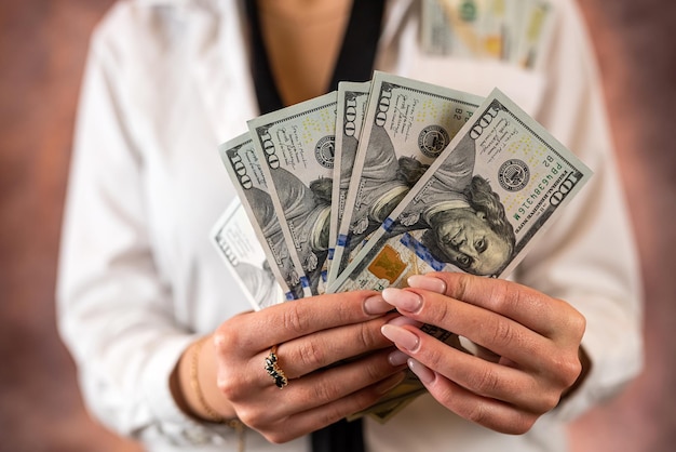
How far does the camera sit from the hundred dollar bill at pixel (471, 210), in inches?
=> 20.1 inches
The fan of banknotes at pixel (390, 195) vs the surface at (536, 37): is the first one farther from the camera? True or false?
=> false
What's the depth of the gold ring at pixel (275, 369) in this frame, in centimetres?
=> 50.5 centimetres
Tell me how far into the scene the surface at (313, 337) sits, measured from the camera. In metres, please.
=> 0.498 metres
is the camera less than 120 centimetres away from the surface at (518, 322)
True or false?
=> true
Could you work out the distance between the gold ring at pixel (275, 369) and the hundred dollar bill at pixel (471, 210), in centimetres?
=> 12.2 centimetres
